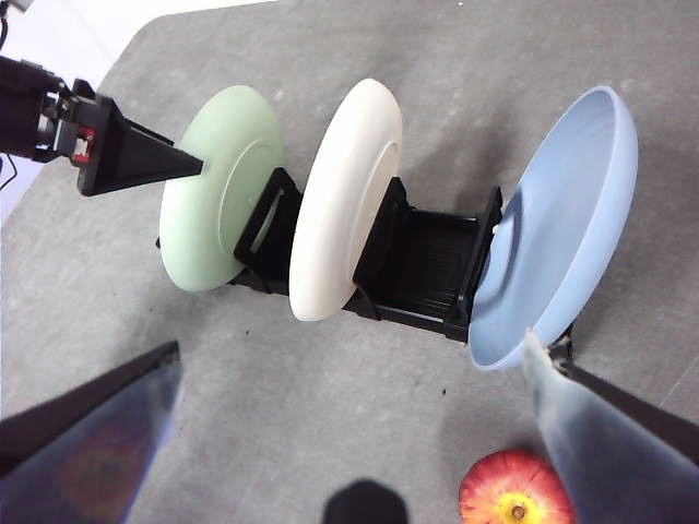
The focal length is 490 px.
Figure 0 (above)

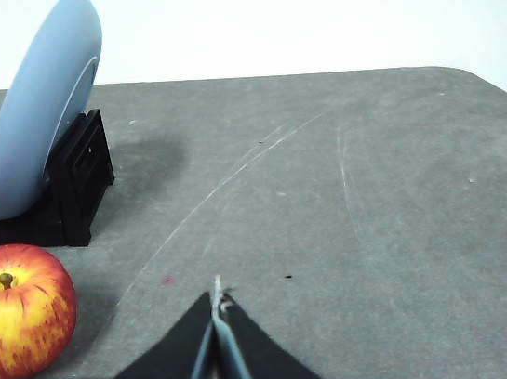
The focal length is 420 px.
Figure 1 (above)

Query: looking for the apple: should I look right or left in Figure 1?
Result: left
